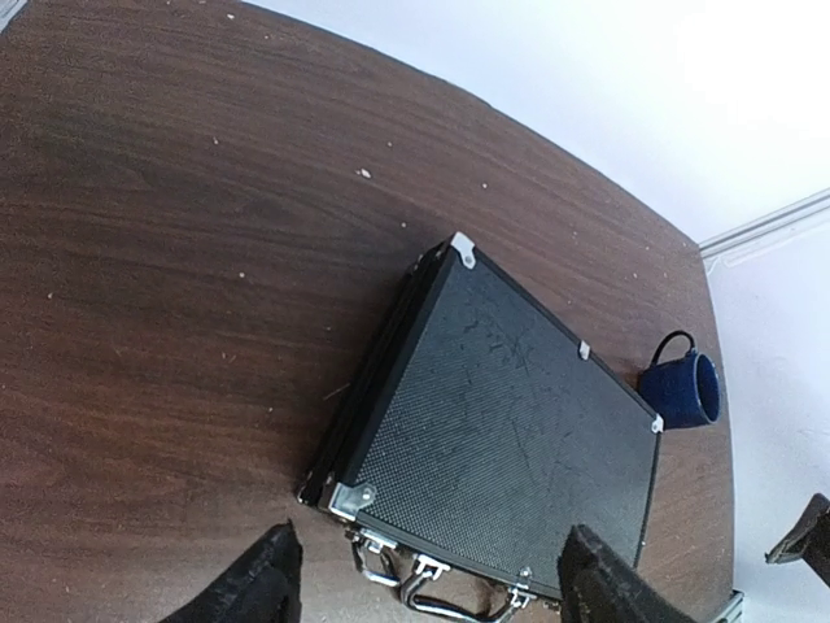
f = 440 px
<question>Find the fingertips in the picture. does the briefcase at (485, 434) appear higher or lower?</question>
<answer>higher</answer>
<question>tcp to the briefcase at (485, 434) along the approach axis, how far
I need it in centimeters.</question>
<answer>approximately 15.5 centimeters</answer>
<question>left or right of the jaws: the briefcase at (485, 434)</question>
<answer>right</answer>
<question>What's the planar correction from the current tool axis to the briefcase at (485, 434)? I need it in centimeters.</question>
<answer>3.5 centimeters to the right; 8.8 centimeters down</answer>
